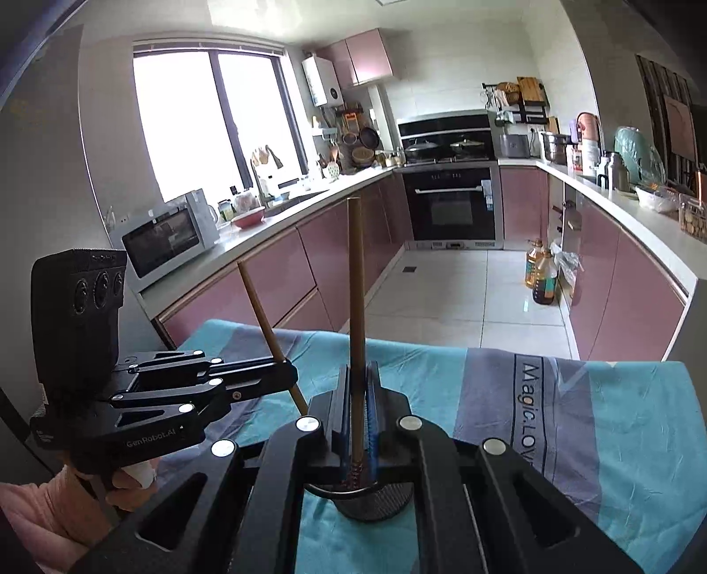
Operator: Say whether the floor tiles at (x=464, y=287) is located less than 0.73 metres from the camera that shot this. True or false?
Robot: false
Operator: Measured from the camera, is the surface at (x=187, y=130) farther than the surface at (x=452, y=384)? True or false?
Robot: true
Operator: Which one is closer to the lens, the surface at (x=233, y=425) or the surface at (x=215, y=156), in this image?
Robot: the surface at (x=233, y=425)
